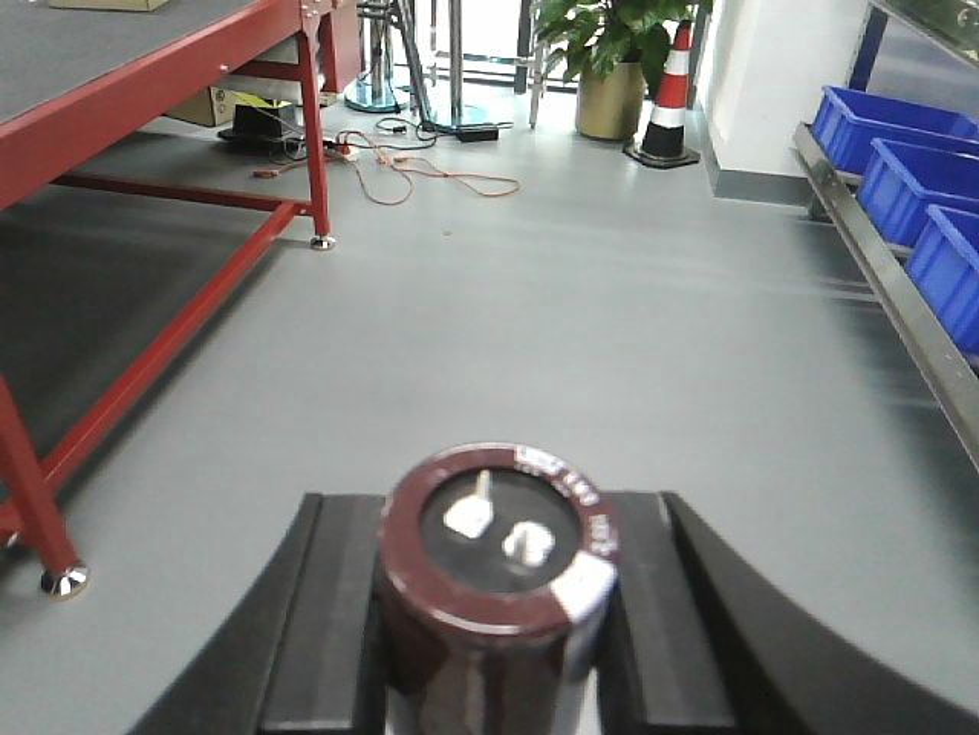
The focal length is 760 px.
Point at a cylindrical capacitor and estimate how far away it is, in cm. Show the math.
Pixel: (500, 536)
Edge pixels: (381, 589), (611, 589)
Size in the image = 611 - 381 = 230 px
True size ≈ 2.7 cm
Distance from the camera = focal length * true size / size in the image = 760 * 2.7 / 230 = 8.9 cm
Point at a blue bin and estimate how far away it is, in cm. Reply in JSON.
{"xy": [943, 264], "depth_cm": 151.0}
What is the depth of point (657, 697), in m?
0.084
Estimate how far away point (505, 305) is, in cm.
212.3
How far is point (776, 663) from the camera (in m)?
0.077
